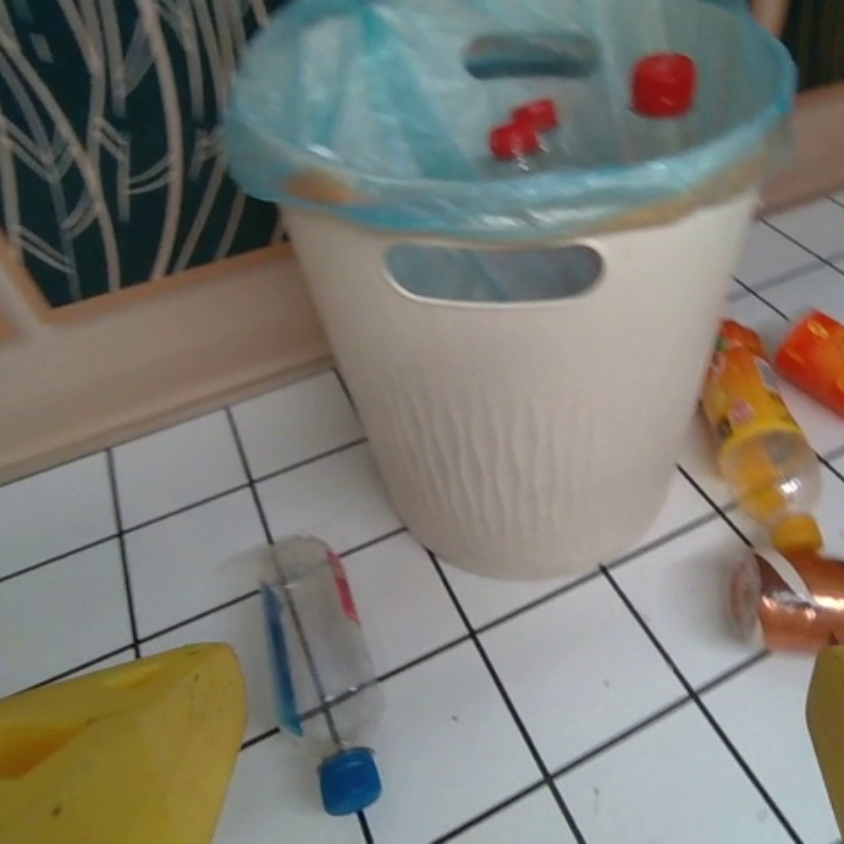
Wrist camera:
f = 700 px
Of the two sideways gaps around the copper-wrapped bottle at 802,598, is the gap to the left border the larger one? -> yes
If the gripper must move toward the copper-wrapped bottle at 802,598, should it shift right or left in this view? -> right
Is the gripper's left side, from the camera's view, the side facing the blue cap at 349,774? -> yes
